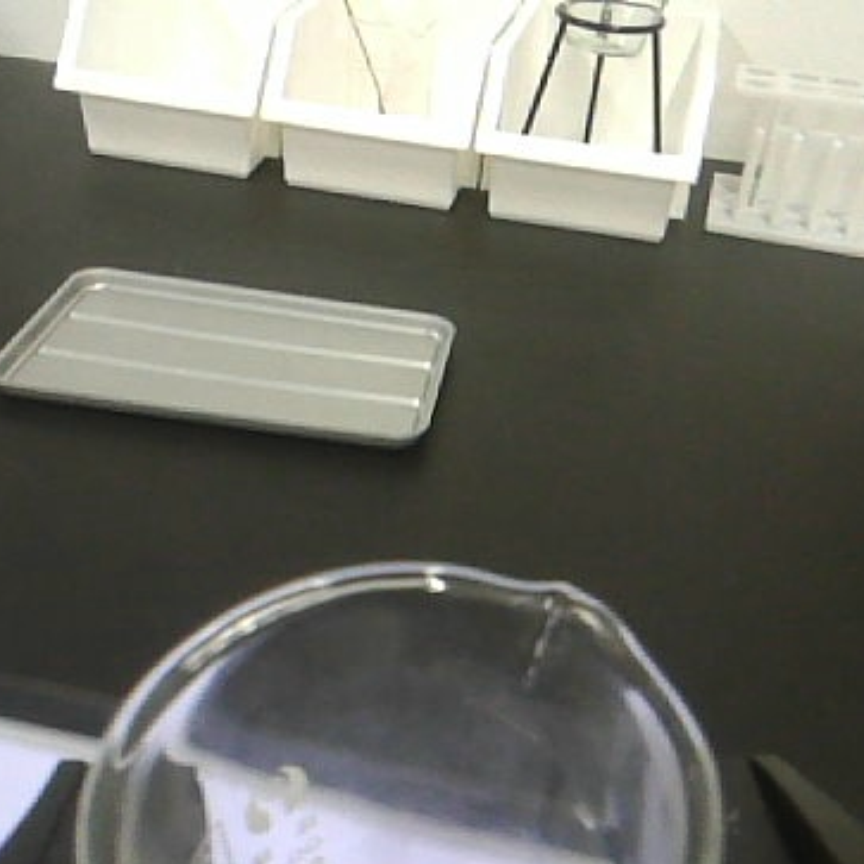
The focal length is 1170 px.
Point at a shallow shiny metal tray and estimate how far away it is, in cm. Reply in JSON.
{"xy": [141, 343], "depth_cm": 66.7}
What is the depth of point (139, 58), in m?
0.952
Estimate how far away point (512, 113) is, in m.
0.875
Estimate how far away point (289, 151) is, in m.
0.875
